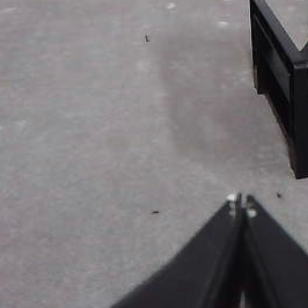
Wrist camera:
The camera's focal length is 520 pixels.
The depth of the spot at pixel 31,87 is 470 millimetres.
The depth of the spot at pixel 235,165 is 340 millimetres.
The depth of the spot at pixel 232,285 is 107 millimetres.
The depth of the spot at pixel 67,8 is 616 millimetres.
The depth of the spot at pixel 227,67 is 447 millimetres.
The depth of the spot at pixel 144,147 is 372 millimetres.
